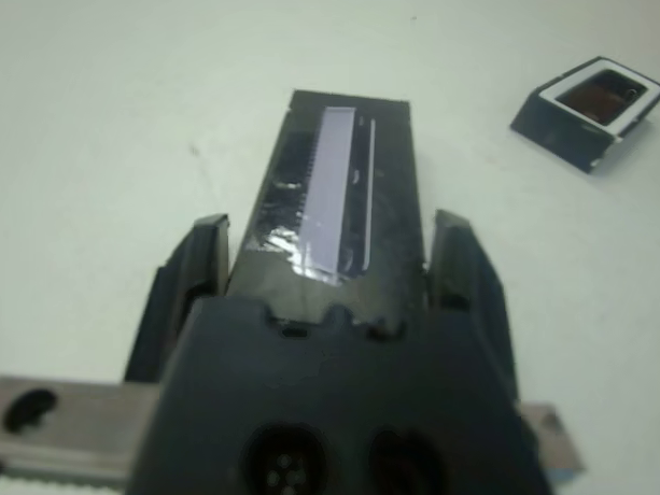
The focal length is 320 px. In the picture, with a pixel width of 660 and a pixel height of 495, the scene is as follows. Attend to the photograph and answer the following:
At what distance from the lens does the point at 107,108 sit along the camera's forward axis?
17.0 centimetres

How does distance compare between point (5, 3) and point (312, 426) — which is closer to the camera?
point (312, 426)

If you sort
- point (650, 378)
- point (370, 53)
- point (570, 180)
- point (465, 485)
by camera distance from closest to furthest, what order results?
point (465, 485) → point (650, 378) → point (570, 180) → point (370, 53)

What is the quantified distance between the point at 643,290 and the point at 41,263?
247 mm

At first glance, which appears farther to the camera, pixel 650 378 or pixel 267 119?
pixel 267 119

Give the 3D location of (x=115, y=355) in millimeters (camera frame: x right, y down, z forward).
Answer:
(-71, 36, 102)

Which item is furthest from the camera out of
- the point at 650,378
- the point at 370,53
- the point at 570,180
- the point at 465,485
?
the point at 370,53

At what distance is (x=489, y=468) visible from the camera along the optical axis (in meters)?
0.041

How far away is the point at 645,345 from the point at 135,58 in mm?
308

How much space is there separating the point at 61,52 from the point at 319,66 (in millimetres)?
173

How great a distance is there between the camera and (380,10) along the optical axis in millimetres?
282

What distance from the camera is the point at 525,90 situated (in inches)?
8.77

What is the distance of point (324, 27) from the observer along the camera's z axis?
253 millimetres

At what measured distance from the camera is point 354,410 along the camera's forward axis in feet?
0.145

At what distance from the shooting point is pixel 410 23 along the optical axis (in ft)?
0.893

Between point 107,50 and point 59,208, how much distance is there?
143 millimetres

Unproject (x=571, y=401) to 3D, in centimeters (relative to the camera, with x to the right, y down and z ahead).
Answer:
(8.2, 5.3, 11.0)

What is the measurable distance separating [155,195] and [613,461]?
19.6cm

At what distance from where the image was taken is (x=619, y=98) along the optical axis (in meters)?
0.186

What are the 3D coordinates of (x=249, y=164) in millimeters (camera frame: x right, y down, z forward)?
(-40, -42, 157)

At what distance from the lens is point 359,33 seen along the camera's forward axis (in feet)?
0.825

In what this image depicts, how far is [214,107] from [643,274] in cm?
22.9
